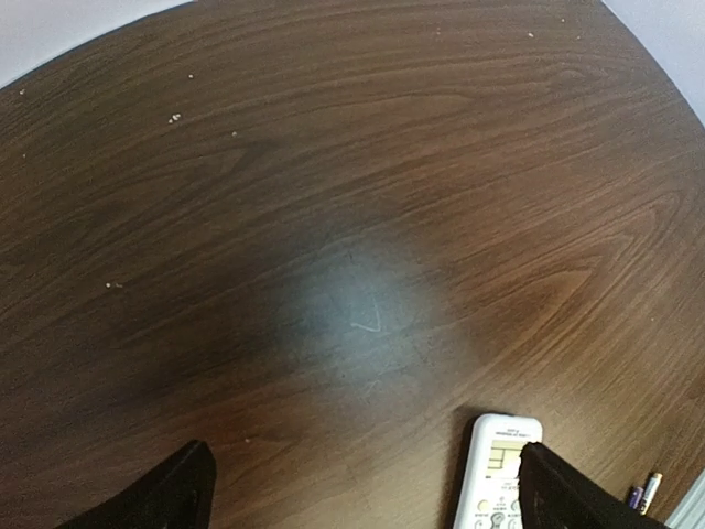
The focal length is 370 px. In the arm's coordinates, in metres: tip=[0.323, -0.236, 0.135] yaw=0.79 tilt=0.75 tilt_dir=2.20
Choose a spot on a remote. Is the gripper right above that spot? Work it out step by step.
Remote: at (488, 506)
Spot straight below the gripper: (333, 426)
Gap right in the image ~ 0.095 m
Gap up in the image ~ -0.055 m
Image right, in the arm's axes = (cos(yaw), sin(yaw)) = (cos(0.79), sin(0.79)) = (0.704, 0.710)
Image up, in the arm's axes = (-sin(yaw), cos(yaw)) = (-0.710, 0.704)
Move = gap right * image right + gap up * image up = 0.095 * (0.704, 0.710) + (-0.055) * (-0.710, 0.704) = (0.106, 0.029) m
New position = tip + move = (0.323, -0.236) + (0.106, 0.029) = (0.429, -0.207) m
Length of the move = sqrt(0.106**2 + 0.029**2) = 0.110 m
Lined up (within 0.02 m)? 0.110 >= 0.02, so no
